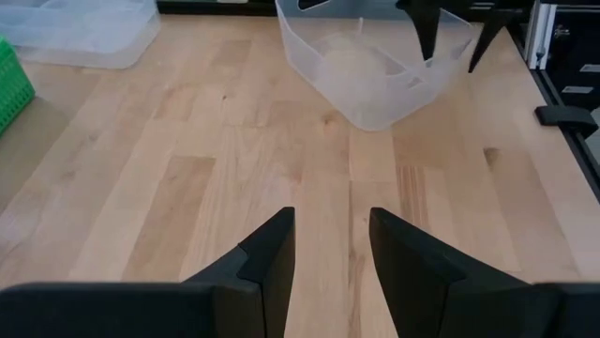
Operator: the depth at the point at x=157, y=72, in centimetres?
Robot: 40.3 centimetres
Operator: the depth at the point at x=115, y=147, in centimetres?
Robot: 33.0 centimetres
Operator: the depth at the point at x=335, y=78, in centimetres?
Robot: 33.1 centimetres
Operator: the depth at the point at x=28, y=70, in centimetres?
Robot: 41.0 centimetres
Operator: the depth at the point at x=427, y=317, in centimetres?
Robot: 6.6 centimetres
